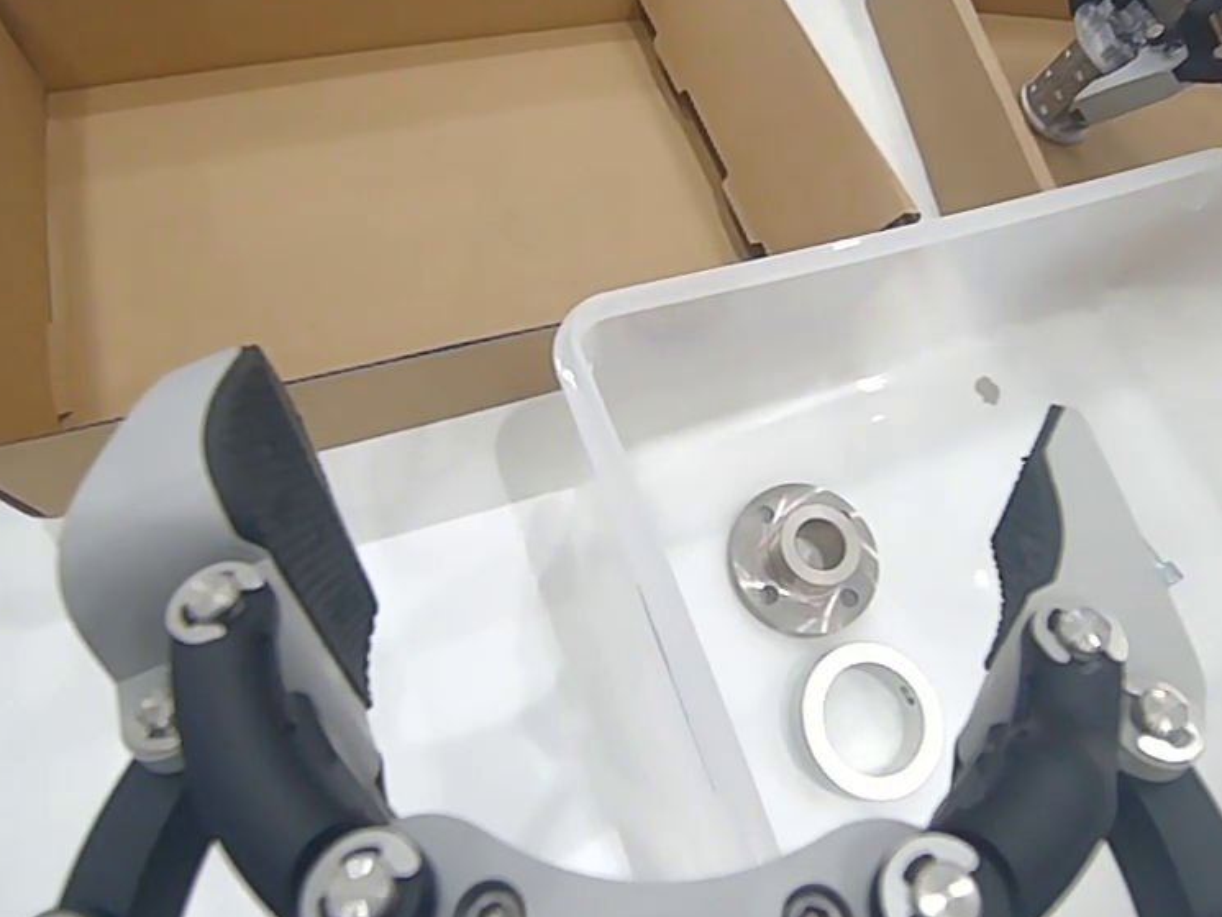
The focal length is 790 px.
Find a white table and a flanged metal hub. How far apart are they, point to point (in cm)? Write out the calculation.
White table: pixel (496, 522), depth ≈ 29.6 cm
Flanged metal hub: pixel (804, 556), depth ≈ 29.6 cm
Gap across the image ≈ 11.7 cm
Depth gap = 29.6 − 29.6 = 0.0 cm
Distance = √(gap across the image² + depth gap²) = √(11.7² + 0.0²) = 11.7 cm
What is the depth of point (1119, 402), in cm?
35.4
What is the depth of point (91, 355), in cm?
30.0
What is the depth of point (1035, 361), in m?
0.360
